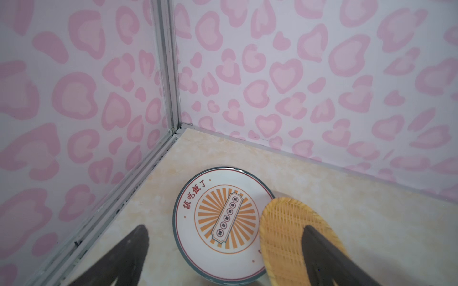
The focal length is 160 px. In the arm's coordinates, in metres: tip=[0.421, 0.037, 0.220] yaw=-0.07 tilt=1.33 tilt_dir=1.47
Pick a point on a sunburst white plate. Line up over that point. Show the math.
Sunburst white plate: pixel (217, 217)
Where the gripper would land: below the picture
Gap right in the picture: about 0.024 m
Gap up in the picture: about 0.105 m
Picture right, in the arm's axes = (cos(yaw), sin(yaw)) = (cos(-0.07), sin(-0.07)) = (0.998, -0.070)
Picture up, in the arm's axes = (-sin(yaw), cos(yaw)) = (0.070, 0.998)
Move = gap right * picture right + gap up * picture up = 0.024 * (0.998, -0.070) + 0.105 * (0.070, 0.998) = (0.031, 0.103) m
New position = tip + move = (0.421, 0.037) + (0.031, 0.103) = (0.452, 0.140) m
Distance to move = sqrt(0.031^2 + 0.103^2) = 0.108 m
Already lined up (within 0.02 m)? 0.108 >= 0.02, so no
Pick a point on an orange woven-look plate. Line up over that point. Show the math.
Orange woven-look plate: pixel (285, 235)
Where the gripper would land: below the picture
Gap right in the picture: about 0.137 m
Gap up in the picture: about 0.071 m
Picture right, in the arm's axes = (cos(yaw), sin(yaw)) = (cos(-0.07), sin(-0.07)) = (0.998, -0.070)
Picture up, in the arm's axes = (-sin(yaw), cos(yaw)) = (0.070, 0.998)
Move = gap right * picture right + gap up * picture up = 0.137 * (0.998, -0.070) + 0.071 * (0.070, 0.998) = (0.142, 0.061) m
New position = tip + move = (0.421, 0.037) + (0.142, 0.061) = (0.563, 0.098) m
Distance to move = sqrt(0.142^2 + 0.061^2) = 0.155 m
Already lined up (within 0.02 m)? 0.155 >= 0.02, so no
